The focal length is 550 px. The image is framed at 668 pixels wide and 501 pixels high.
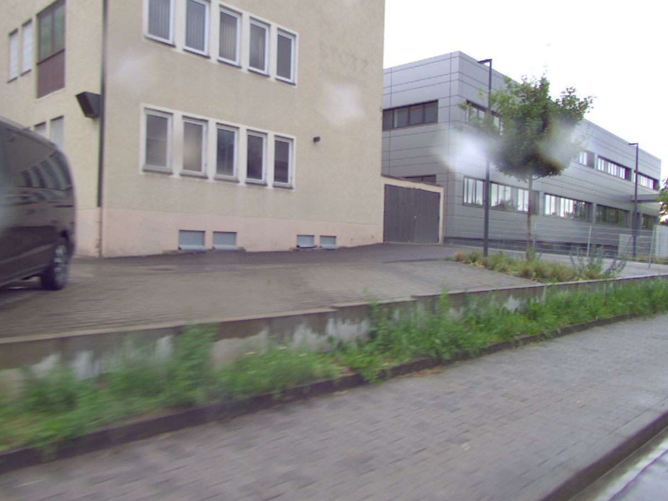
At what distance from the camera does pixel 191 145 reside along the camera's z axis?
21159mm

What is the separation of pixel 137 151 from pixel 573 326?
10641 millimetres

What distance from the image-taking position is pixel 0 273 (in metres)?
4.85

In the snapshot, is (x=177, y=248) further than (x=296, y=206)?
No

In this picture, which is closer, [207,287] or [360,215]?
[207,287]

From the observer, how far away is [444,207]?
88.1 ft

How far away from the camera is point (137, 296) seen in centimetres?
653

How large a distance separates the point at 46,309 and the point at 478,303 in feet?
18.5

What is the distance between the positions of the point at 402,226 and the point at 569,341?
15.8m

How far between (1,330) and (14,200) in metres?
1.53

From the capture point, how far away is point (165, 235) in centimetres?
1467

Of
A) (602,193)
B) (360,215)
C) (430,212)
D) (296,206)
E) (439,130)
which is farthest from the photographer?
(602,193)

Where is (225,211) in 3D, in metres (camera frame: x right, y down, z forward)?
(-3.29, -1.13, 16.38)

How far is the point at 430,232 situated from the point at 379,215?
3.99 meters

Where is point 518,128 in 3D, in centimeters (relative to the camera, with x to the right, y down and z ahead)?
(456, -296, 1471)

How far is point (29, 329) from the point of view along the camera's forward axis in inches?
166

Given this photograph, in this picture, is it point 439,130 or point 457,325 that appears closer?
point 457,325

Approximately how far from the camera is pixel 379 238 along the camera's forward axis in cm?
2279

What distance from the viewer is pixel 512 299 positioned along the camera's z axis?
9.01 meters

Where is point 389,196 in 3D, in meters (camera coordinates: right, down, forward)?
(2.21, -2.14, 23.18)

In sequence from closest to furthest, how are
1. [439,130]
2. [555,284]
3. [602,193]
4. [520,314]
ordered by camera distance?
[520,314] < [555,284] < [439,130] < [602,193]

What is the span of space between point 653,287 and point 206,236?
10.8 metres

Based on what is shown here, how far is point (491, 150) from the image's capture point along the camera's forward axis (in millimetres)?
14190
